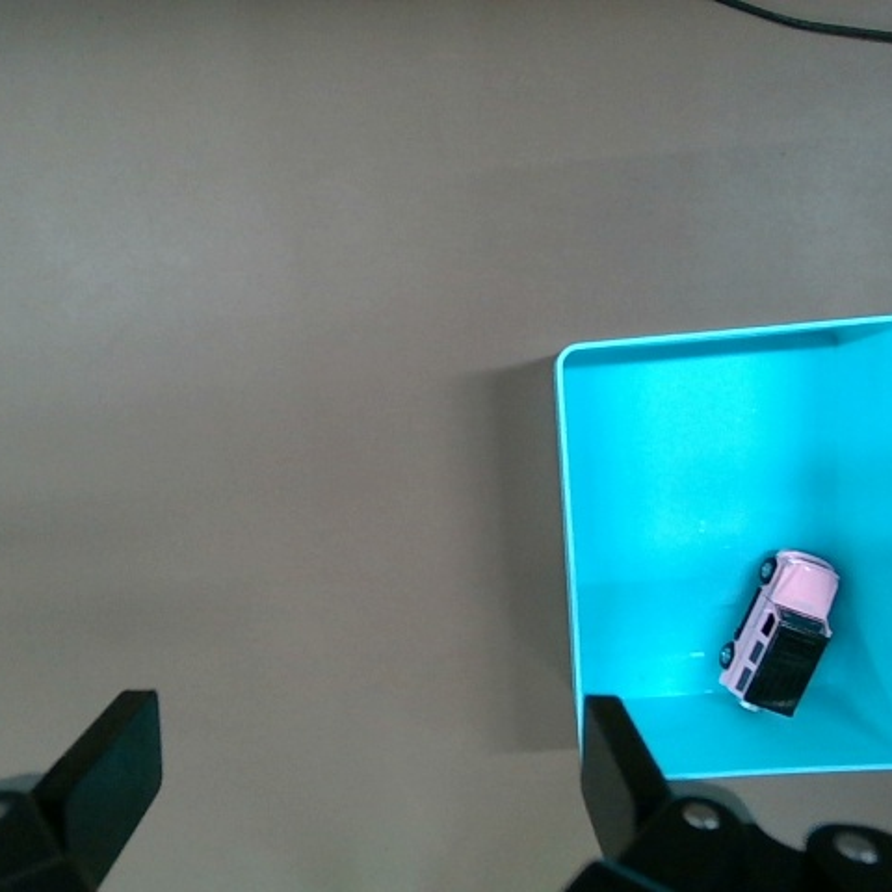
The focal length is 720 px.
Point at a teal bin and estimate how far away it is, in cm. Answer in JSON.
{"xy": [721, 450], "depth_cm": 57.7}
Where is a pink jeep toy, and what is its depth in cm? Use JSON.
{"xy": [783, 636], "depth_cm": 54.4}
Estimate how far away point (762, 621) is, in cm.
56.4
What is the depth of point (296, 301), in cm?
57.2
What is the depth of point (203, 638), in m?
0.624
